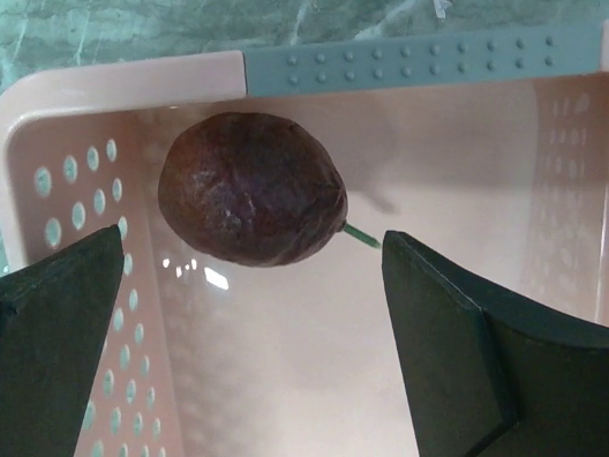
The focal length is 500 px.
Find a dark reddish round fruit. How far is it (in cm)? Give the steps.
Position in the image: (250, 186)
Edges: (158, 189), (344, 189)
Span in pixels = 344 - 158 = 186 px
True span: about 6.2 cm
Depth = focal length * true span / span in pixels = 500 * 6.2 / 186 = 16.7 cm
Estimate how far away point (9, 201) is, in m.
0.12
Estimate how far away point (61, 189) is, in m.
0.14
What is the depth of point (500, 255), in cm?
20.9
